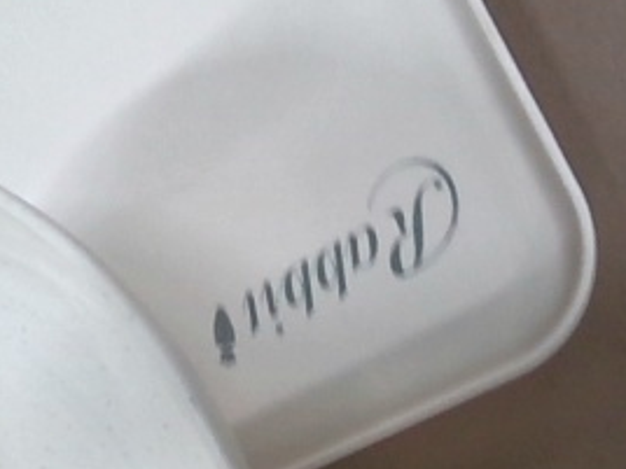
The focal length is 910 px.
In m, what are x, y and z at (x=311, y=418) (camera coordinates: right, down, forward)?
(0.000, 0.054, 0.260)

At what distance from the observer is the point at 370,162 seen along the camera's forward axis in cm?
24.9

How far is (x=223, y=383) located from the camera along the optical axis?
27.2cm

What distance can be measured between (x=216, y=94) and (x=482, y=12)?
7.8cm

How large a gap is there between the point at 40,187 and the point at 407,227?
0.117 metres

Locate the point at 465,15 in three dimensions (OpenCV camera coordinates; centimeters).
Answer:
(3.9, -5.5, 23.5)

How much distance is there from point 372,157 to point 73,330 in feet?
0.333

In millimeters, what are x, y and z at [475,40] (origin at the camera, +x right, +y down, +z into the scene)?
(42, -49, 235)

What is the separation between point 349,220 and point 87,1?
0.100 metres

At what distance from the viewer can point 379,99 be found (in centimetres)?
24.6

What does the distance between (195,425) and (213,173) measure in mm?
111

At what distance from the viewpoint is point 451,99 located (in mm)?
239

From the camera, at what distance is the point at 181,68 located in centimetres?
26.6

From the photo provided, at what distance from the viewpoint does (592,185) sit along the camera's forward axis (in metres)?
0.231

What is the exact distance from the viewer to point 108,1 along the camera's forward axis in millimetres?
271

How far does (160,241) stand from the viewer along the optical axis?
0.274 meters

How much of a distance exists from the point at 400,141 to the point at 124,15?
89 mm

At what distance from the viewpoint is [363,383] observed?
0.254 meters
